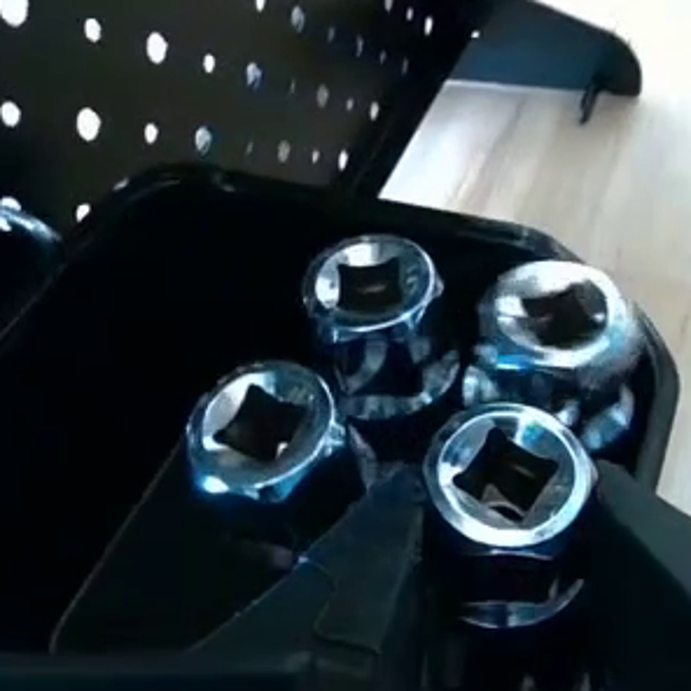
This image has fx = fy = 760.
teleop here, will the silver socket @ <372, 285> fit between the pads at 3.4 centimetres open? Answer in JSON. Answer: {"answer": true}
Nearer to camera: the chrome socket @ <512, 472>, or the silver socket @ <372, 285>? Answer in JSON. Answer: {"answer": "chrome socket"}
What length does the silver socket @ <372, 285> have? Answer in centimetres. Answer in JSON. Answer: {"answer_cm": 3.1}
